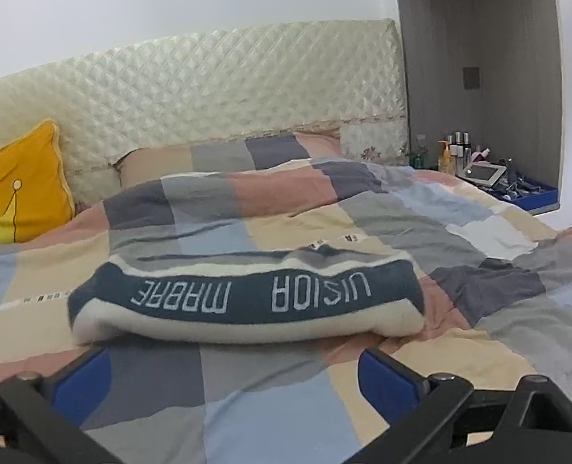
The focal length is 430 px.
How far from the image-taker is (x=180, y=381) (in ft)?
1.622

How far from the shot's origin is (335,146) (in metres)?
1.440

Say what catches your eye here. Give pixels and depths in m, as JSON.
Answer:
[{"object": "checked quilt", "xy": [515, 264], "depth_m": 0.705}]

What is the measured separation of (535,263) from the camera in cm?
68.1

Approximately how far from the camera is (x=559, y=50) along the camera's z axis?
1192mm

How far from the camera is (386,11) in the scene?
4.926ft

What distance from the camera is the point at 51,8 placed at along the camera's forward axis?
1.176 metres

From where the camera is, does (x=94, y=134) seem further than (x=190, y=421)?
Yes

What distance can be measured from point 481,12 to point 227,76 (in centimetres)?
111.3

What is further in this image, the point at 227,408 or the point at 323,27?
the point at 323,27

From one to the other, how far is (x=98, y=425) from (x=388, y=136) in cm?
139.9

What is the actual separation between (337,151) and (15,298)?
3.572 ft

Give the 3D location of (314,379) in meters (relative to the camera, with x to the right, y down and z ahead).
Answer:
(0.038, 0.180, 0.497)

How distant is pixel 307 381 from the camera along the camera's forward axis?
0.494m

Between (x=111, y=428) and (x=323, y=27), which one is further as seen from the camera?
(x=323, y=27)

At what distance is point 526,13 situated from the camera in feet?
4.141

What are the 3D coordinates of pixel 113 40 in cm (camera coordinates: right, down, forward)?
(-57.6, -67.6, 127.4)

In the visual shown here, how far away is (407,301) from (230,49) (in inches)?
43.34
